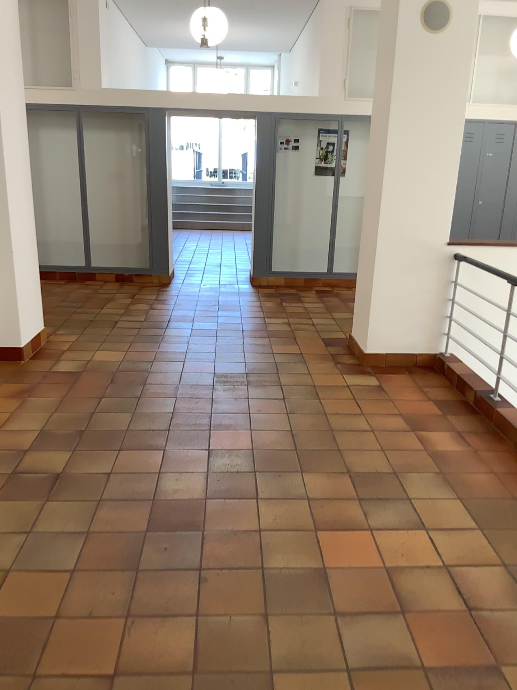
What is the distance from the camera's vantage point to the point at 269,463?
3.17m

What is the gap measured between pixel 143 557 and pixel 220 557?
0.32 meters

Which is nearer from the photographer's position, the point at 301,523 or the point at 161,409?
the point at 301,523

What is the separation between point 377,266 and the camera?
14.8 feet

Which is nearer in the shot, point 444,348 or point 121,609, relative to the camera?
point 121,609

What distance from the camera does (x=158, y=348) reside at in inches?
195

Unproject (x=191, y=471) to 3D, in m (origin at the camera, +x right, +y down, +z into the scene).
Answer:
(-0.35, 0.72, 3.06)

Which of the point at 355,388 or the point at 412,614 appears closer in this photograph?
the point at 412,614

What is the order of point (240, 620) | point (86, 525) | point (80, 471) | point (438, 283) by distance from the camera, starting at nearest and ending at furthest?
1. point (240, 620)
2. point (86, 525)
3. point (80, 471)
4. point (438, 283)

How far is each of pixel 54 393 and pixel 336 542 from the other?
2328mm

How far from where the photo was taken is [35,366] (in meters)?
4.41

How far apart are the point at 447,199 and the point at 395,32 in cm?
124

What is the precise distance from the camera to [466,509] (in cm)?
278

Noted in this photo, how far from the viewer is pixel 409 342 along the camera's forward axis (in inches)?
186

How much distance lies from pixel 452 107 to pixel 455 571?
3259 mm

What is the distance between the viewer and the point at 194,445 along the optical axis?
3350 mm

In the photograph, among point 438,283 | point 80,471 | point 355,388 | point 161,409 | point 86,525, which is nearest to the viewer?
point 86,525

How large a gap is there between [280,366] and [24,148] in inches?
103

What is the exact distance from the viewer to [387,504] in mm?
2811

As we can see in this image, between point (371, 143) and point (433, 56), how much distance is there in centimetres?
71

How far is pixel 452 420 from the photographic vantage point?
3766 millimetres

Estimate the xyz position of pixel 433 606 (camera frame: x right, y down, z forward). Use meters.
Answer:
(0.67, 1.02, 2.17)

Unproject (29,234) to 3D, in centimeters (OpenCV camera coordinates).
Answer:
(-178, -80, 448)
